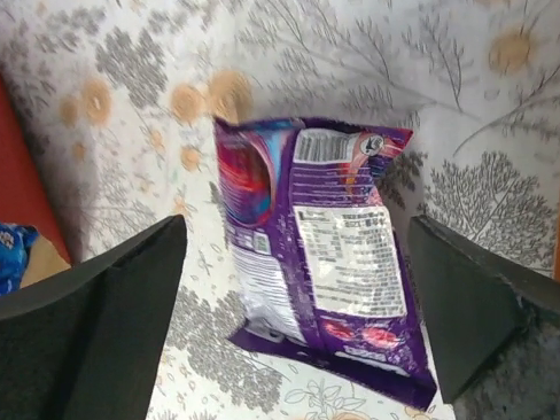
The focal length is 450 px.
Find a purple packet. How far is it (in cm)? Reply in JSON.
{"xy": [324, 280], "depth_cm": 23.0}
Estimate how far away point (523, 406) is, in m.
0.074
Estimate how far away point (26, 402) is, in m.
0.066
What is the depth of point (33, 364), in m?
0.066
